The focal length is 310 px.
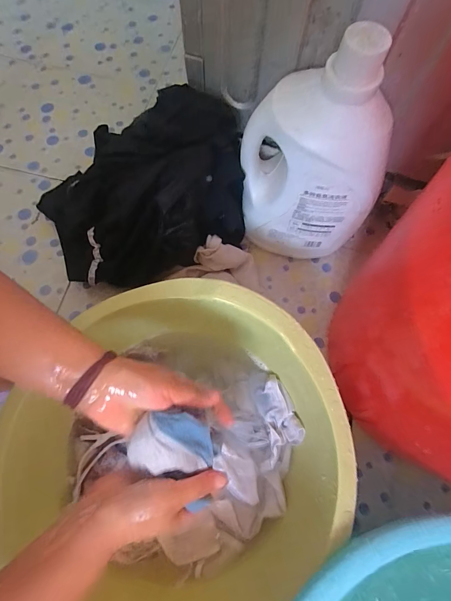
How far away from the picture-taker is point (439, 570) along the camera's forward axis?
1.068 feet

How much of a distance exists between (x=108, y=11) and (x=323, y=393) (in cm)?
107.8

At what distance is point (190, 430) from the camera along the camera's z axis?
0.927 feet

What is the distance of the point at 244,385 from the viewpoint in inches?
18.24

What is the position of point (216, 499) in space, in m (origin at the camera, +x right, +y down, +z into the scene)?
(-0.012, 0.261, 0.409)

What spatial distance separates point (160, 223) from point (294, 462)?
0.42 metres

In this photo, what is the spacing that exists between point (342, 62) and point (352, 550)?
47.1 cm

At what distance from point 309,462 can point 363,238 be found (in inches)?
16.05

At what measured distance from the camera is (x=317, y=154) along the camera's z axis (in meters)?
0.36

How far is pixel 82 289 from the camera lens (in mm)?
566

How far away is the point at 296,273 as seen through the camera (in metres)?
0.58

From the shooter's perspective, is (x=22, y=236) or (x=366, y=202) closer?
(x=366, y=202)

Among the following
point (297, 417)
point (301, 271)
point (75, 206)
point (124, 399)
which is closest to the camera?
point (124, 399)

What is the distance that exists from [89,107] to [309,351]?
726 millimetres

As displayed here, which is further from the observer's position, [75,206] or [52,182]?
[52,182]

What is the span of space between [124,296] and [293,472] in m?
0.37

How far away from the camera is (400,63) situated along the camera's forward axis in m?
0.38

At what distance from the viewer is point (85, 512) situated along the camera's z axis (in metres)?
0.26

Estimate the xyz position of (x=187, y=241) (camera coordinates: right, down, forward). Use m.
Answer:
(-0.060, -0.094, 0.496)

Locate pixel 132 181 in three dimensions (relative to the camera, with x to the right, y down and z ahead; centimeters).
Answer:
(-13.4, -17.2, 45.0)

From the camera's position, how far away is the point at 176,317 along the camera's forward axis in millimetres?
426

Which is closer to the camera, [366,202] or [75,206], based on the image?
[366,202]

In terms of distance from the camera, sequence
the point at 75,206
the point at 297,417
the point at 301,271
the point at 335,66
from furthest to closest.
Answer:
the point at 301,271, the point at 75,206, the point at 297,417, the point at 335,66
